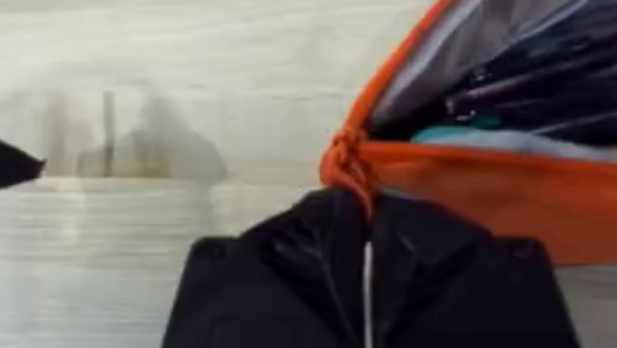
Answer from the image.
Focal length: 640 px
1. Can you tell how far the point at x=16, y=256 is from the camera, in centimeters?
Its depth is about 35.6 centimeters.
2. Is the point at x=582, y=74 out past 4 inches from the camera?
Yes
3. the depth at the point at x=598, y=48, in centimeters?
About 22.4 centimeters.
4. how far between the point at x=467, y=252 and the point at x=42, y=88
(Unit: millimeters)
Looks like 293 millimeters.
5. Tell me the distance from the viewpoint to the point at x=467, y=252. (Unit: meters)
Depth: 0.138 meters.
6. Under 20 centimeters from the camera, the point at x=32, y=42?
No
